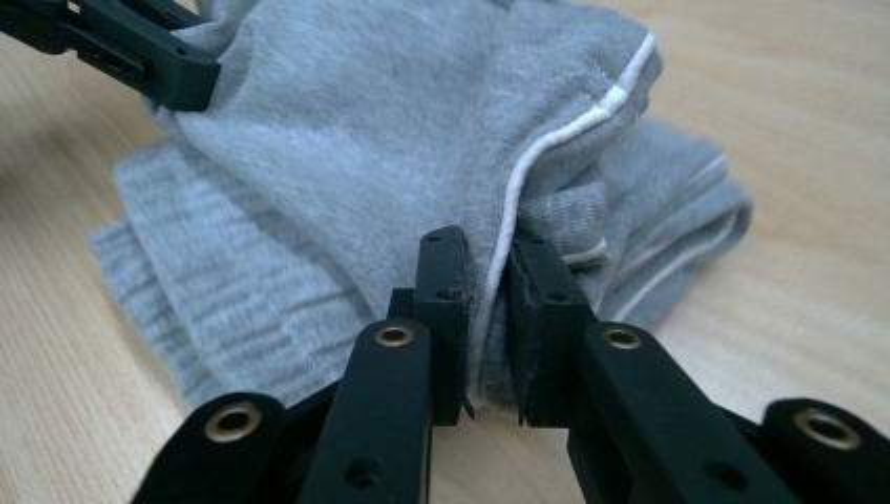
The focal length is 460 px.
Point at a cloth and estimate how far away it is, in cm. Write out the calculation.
Location: (410, 118)
Edges: (124, 203), (748, 203)
Size in the image = 748 − 124 = 624 px
True size ≈ 19.7 cm
Distance from the camera = focal length × true size ÷ size in the image = 460 × 19.7 ÷ 624 = 14.5 cm
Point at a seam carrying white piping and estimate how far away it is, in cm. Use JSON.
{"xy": [613, 99], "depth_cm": 9.1}
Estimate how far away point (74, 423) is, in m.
0.15
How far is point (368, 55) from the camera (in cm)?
14.5
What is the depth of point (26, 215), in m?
0.21
